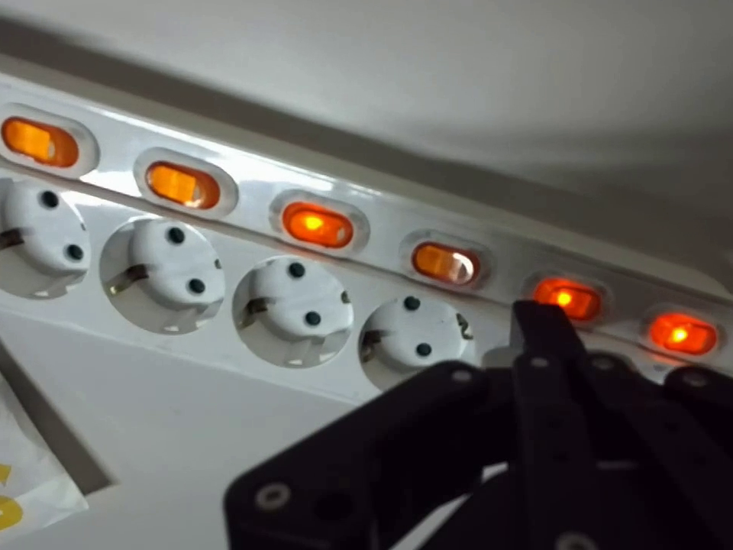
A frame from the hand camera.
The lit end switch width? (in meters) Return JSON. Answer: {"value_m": 0.015}
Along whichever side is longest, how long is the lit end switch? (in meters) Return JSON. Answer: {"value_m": 0.025}
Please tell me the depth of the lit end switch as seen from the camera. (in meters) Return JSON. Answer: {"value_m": 0.188}
